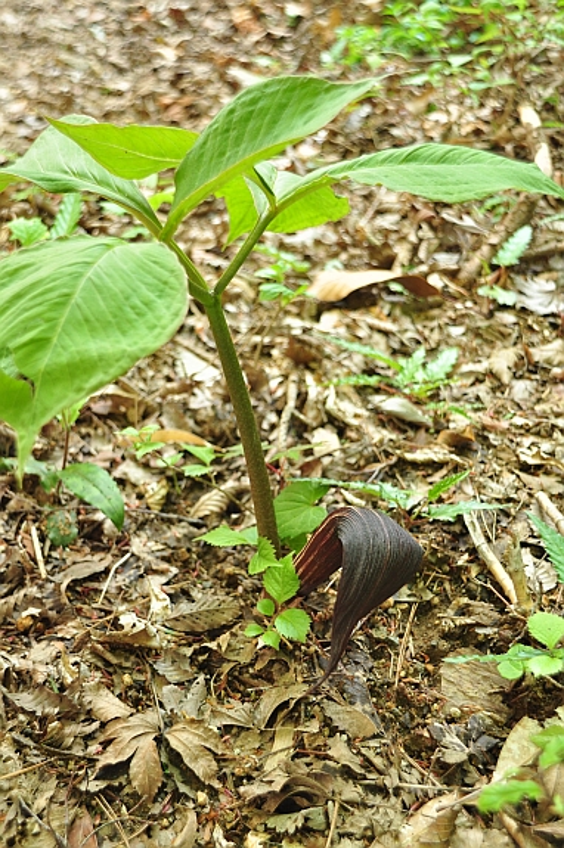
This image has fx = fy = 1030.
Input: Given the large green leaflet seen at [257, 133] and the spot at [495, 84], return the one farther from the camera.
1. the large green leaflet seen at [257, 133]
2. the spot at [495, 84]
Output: 2
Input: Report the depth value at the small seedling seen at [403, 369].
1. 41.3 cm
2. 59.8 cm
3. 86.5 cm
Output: 3
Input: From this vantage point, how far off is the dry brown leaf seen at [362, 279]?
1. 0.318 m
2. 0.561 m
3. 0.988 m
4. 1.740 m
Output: 3
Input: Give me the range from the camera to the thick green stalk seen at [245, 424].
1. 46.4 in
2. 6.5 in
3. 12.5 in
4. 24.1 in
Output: 4
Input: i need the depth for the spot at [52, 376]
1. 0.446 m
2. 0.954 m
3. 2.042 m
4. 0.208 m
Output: 1
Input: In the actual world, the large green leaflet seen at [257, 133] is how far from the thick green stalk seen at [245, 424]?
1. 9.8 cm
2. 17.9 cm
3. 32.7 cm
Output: 2
